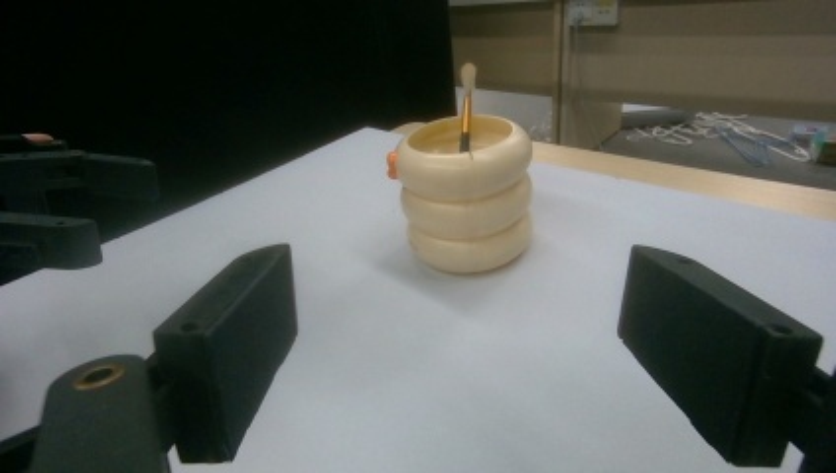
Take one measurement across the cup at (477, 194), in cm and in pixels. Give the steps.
Actual span ~ 9.7 cm
Opposite edges: (401, 194), (531, 194)
Span in pixels = 531 - 401 = 130 px
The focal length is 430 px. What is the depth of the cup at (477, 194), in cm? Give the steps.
Depth = focal length * actual span / span in pixels = 430 * 9.7 / 130 = 32.1 cm
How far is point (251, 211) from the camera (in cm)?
48.9
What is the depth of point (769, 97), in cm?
135.1
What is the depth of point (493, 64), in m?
1.942
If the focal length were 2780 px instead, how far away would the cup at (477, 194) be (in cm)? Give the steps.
Depth = focal length * actual span / span in pixels = 2780 * 9.7 / 130 = 207.4 cm
